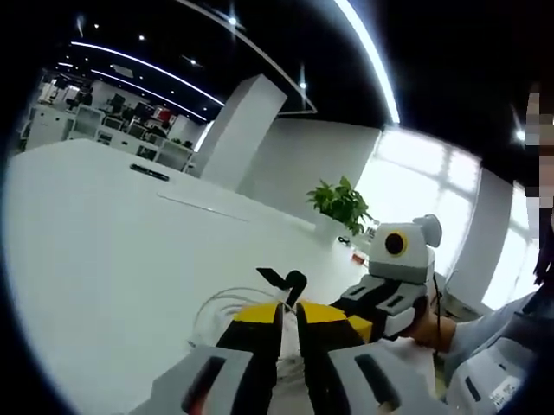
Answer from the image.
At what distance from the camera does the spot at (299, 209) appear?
The estimated depth of the spot at (299, 209) from the camera is 9.2 feet.
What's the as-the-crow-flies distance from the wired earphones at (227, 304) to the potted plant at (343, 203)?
The direct distance between the wired earphones at (227, 304) and the potted plant at (343, 203) works out to 2.6 feet.
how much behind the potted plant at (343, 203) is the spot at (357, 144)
The depth of the spot at (357, 144) exceeds that of the potted plant at (343, 203) by 5.1 feet.
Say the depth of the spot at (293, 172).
The distance from the camera to the spot at (293, 172) is 9.9 feet.
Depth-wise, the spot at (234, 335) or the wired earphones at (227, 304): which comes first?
Of the spot at (234, 335) and the wired earphones at (227, 304), the camera is closer to the spot at (234, 335).
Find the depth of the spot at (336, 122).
Along the camera's viewing axis, the spot at (336, 122) is 9.0 feet out.
